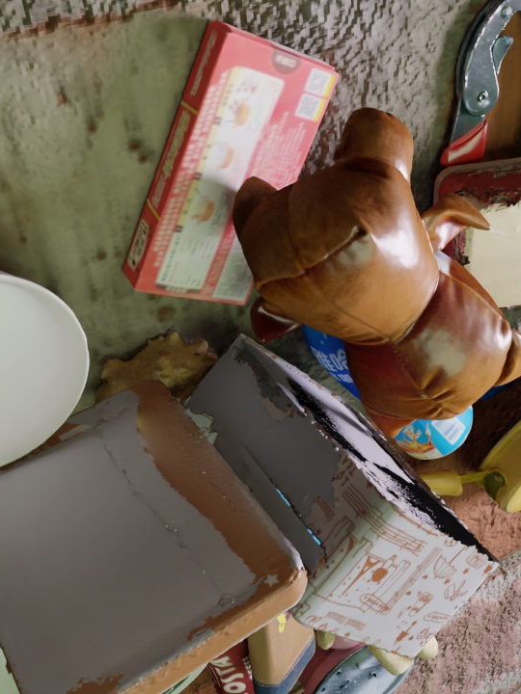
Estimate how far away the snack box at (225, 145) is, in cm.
50.0
